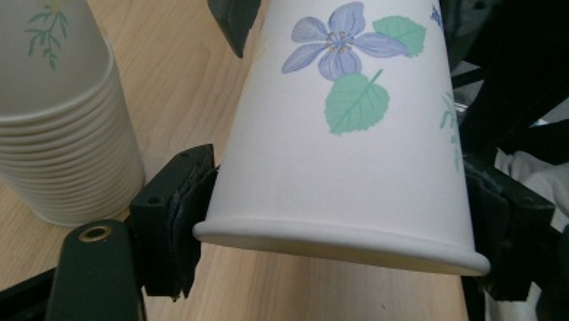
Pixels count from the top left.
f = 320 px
1. Does this frame include the cup? Return a boolean.
true
2. which of the spot at (41, 217) and the spot at (457, 55) does the camera see from farther away
spot at (41, 217)
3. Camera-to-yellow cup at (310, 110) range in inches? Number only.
no yellow cup in this image
